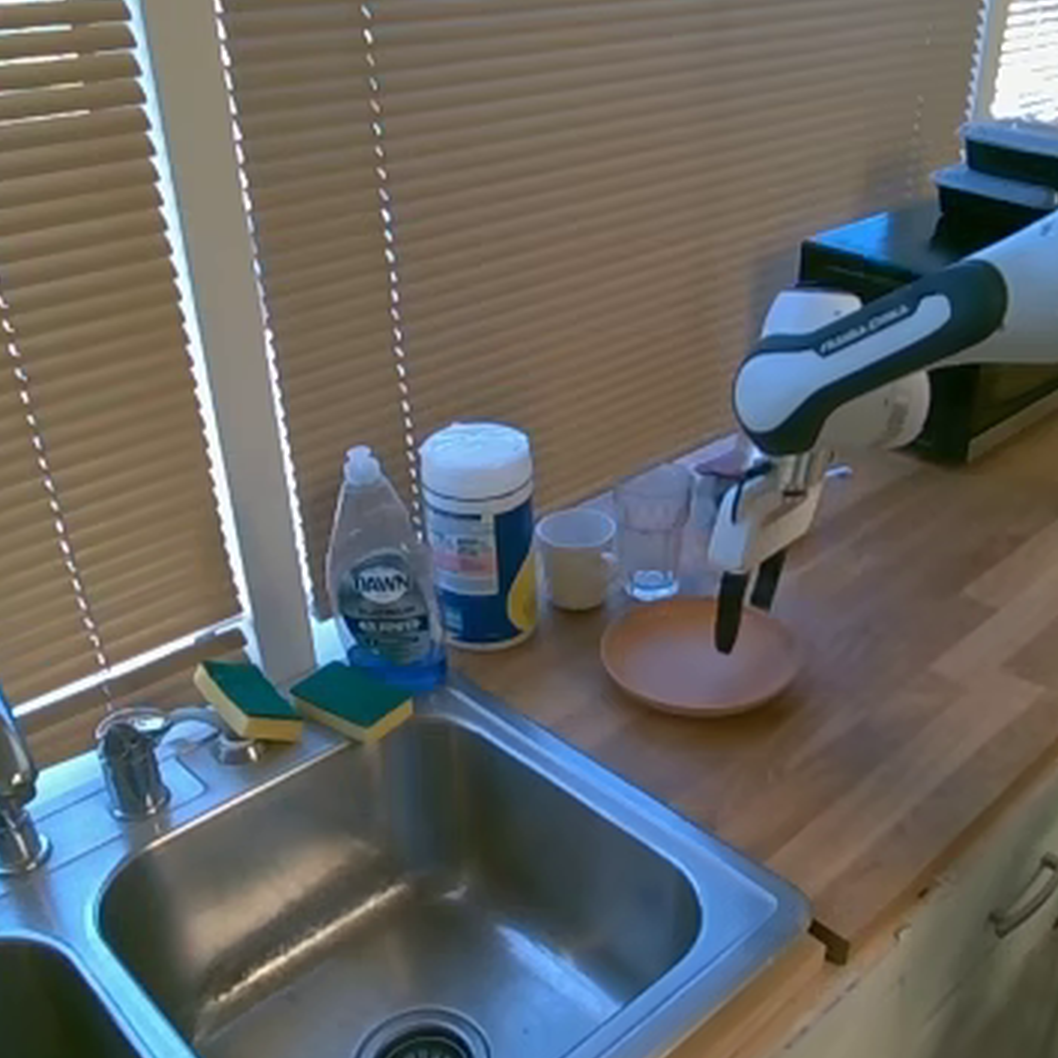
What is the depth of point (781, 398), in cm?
96.2
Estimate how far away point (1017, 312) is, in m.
0.838
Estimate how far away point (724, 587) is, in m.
1.145
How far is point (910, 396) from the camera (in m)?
1.012
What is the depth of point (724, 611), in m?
1.157
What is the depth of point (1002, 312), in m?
0.839
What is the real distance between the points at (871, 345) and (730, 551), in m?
0.251
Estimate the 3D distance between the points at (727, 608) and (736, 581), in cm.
3.2
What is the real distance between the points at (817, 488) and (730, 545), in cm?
18.1
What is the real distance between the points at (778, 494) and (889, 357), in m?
0.248
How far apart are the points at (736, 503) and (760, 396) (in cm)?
12.8
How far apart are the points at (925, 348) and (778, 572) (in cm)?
39.1
